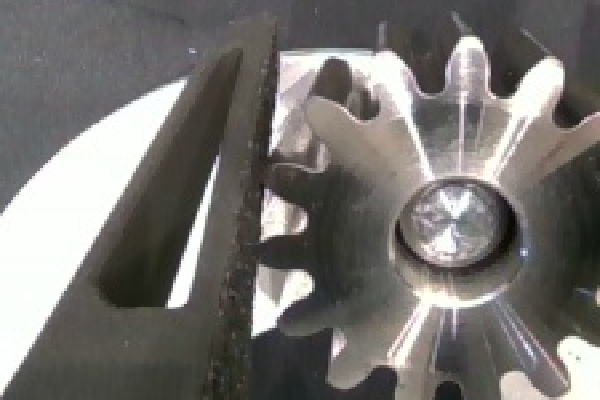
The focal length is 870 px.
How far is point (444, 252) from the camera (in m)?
0.109
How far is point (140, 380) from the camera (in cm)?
6.9
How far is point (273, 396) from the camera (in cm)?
15.2
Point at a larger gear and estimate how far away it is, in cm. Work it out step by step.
Location: (454, 236)
Endpoints: (452, 378), (465, 37)
Size in the image = sqrt((465 - 452)^2 + (378 - 37)^2) = 341 px
True size ≈ 4.4 cm
Depth = focal length * true size / size in the image = 870 * 4.4 / 341 = 11.2 cm
